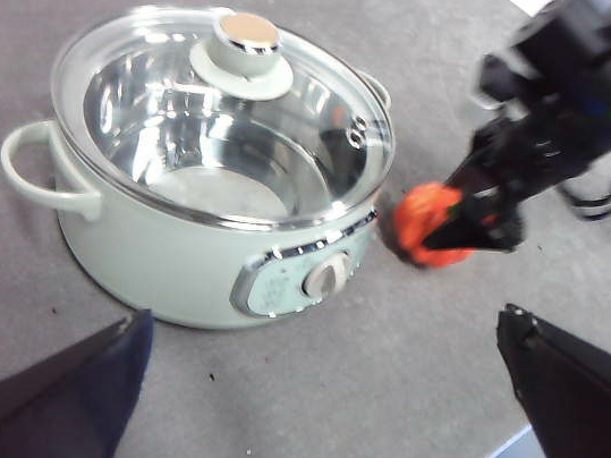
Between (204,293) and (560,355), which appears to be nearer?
(560,355)

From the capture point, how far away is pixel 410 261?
50.8cm

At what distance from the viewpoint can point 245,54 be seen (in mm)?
332

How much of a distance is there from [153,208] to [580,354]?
0.821 ft

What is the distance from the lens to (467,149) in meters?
0.661

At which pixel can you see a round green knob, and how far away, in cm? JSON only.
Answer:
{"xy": [251, 40], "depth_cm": 33.3}

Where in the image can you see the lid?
(223, 104)

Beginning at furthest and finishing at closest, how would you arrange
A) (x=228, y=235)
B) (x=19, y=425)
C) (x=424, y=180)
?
(x=424, y=180) → (x=228, y=235) → (x=19, y=425)

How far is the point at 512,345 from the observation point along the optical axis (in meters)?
0.124

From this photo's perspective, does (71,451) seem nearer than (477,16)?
Yes

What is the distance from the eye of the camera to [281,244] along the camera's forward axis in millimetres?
322

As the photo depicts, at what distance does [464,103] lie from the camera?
0.735 metres

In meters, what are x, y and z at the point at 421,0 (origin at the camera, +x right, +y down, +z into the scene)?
(0.216, -0.427, 0.948)

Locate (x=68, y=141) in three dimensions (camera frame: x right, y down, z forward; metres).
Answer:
(-0.143, -0.053, 0.318)

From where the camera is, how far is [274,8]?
77.9cm

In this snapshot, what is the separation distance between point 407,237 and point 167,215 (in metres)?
0.254

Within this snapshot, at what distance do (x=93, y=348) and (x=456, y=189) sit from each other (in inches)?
15.66

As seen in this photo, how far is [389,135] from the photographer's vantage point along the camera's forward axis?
41.6 cm

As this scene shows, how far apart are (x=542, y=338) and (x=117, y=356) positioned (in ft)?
0.299
